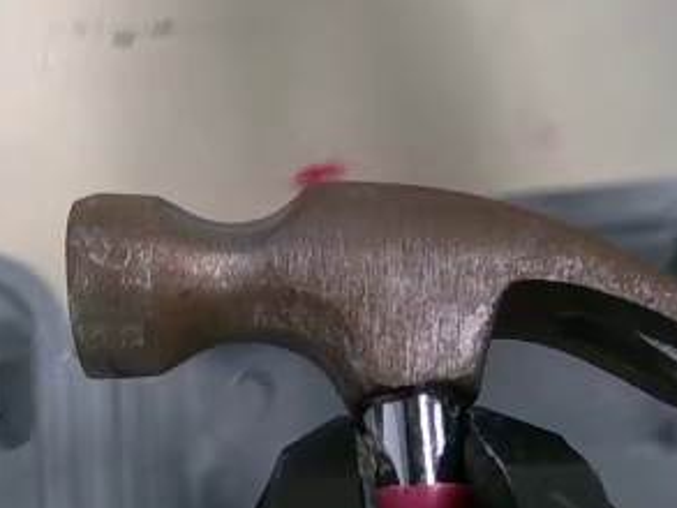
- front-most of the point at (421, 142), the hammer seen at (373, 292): the hammer seen at (373, 292)
